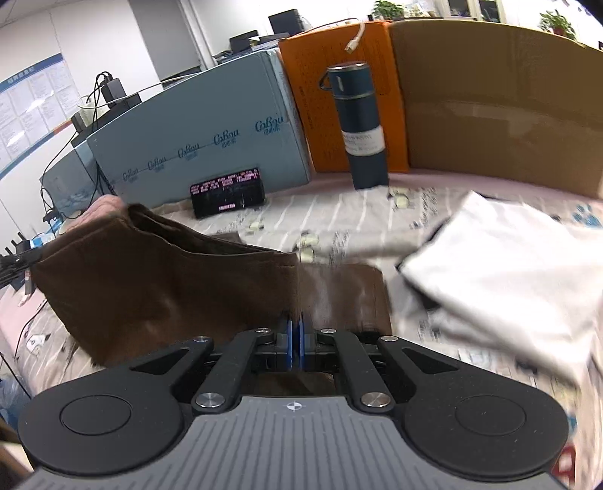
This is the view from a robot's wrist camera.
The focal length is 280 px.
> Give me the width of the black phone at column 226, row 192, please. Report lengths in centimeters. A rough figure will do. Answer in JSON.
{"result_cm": 8}
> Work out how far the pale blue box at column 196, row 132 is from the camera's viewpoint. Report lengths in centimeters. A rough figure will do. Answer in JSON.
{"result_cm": 49}
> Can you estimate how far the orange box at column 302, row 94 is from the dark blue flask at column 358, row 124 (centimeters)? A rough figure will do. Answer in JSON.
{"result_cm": 15}
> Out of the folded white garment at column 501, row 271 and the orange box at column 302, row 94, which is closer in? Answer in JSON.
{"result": "folded white garment"}
